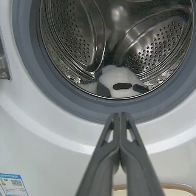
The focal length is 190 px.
The distance of the drum seen at (119, 84) from the spot at pixel (83, 122) is about 15.8 cm.
The camera sees the drum seen at (119, 84) at a depth of 49.7 cm.
The spot at pixel (127, 88) and the spot at pixel (160, 152) are 19.0 cm apart.
